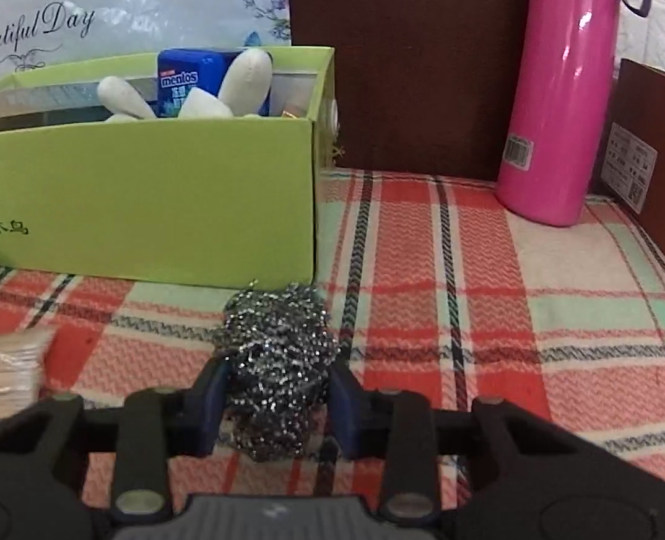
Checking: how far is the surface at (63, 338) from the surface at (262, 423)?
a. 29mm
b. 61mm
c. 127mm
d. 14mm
c.
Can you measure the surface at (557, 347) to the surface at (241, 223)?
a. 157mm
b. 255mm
a.
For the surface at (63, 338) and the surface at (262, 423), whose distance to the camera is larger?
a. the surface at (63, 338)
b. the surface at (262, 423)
a.
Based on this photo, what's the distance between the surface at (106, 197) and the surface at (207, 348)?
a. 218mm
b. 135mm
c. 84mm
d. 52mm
c.
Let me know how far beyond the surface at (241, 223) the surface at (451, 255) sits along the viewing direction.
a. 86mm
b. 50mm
b.
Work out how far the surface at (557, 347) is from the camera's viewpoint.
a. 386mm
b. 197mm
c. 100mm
b.
